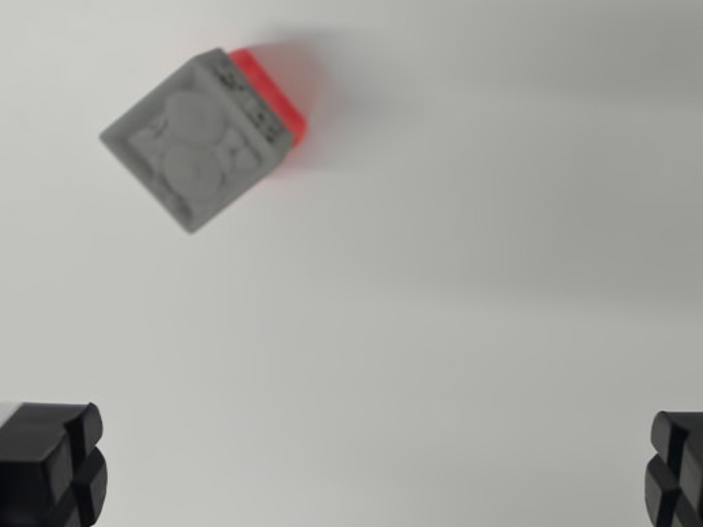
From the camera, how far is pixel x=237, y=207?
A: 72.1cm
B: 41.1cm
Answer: B
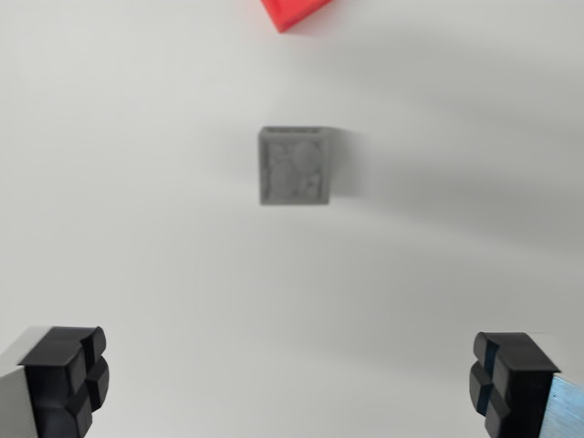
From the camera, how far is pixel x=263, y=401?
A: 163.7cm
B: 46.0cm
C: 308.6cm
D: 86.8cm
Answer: B
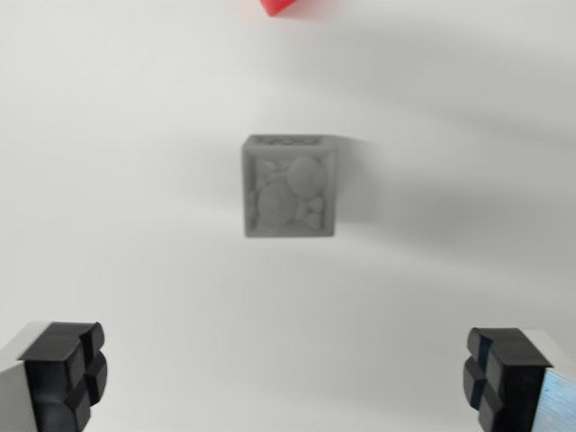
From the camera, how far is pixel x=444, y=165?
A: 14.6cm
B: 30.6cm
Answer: B
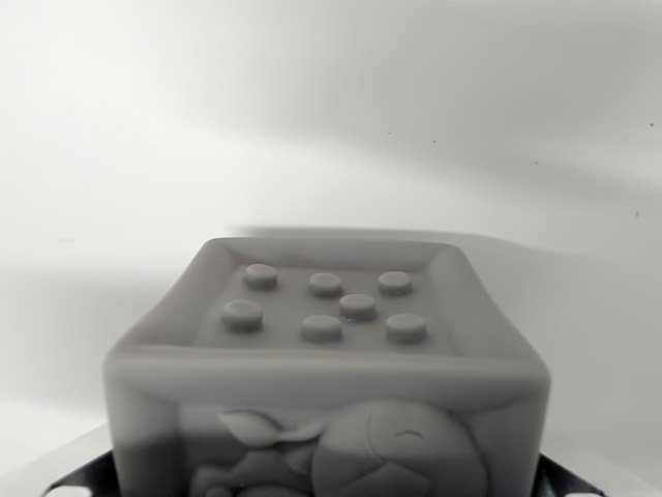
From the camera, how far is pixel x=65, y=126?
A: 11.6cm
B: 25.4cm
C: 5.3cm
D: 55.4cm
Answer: A
